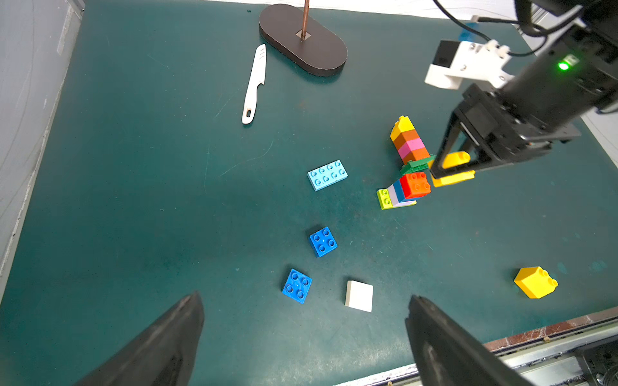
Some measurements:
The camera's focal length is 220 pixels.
- Which direction, right or left, should a viewer glance to move from the loose yellow brick seen at column 535, row 282 over to the light-blue long brick seen at column 327, row 175 in this picture?
- Left.
- If the picture were rotated 90 degrees to the right, would the blue brick seen at column 297, row 286 sit above or below the loose yellow brick seen at column 535, row 282?
- Above.
- If a gradient fades the image to black at its top edge, which of the loose yellow brick seen at column 535, row 282 or the light-blue long brick seen at column 327, row 175 would be dimmed more?
- The light-blue long brick.
